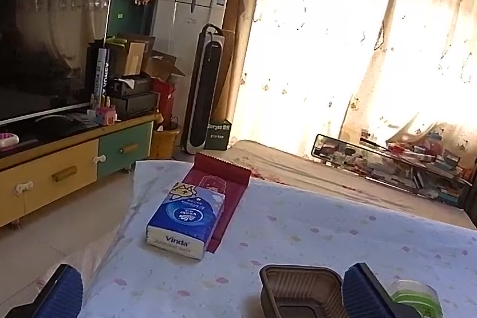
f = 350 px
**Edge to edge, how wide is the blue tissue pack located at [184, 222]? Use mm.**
Approximately 54 mm.

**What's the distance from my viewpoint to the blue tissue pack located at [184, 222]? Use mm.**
It's about 306 mm away.

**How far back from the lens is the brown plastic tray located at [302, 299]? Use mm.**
Somewhere near 266 mm.

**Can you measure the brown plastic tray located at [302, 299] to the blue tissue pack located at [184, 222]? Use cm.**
Close to 12.0 cm.

